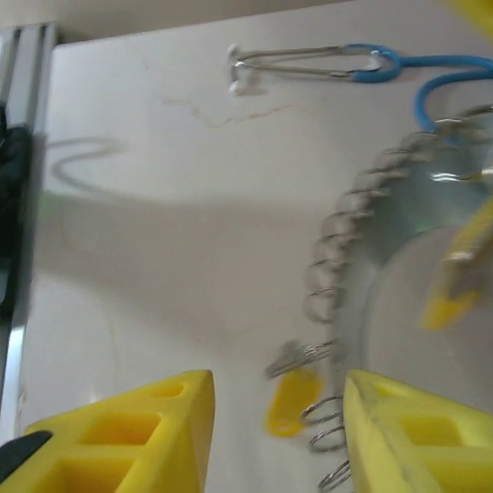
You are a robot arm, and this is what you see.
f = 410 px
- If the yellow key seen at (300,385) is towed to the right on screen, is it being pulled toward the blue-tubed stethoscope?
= yes
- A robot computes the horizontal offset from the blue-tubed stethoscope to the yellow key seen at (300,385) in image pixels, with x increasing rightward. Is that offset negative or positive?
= negative
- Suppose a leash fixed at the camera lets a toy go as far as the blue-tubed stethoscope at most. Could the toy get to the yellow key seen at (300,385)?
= yes
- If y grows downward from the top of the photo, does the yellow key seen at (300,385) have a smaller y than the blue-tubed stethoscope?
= no
